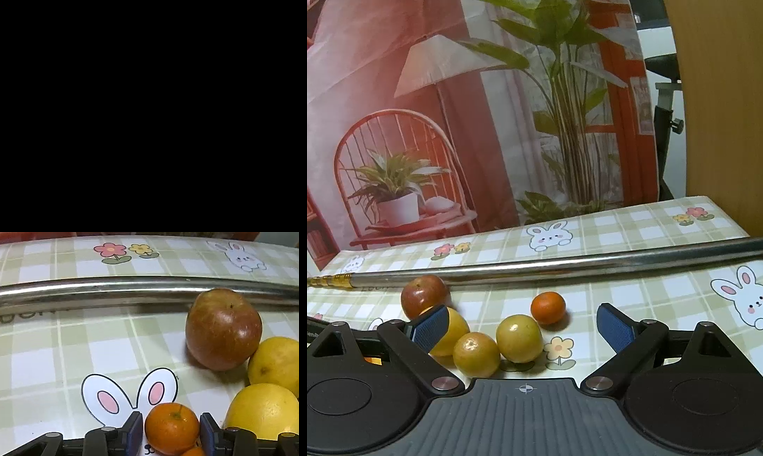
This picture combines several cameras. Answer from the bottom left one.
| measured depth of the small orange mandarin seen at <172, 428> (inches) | 5.6 |
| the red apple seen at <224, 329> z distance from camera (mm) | 175 |
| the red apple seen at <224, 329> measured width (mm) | 59 |
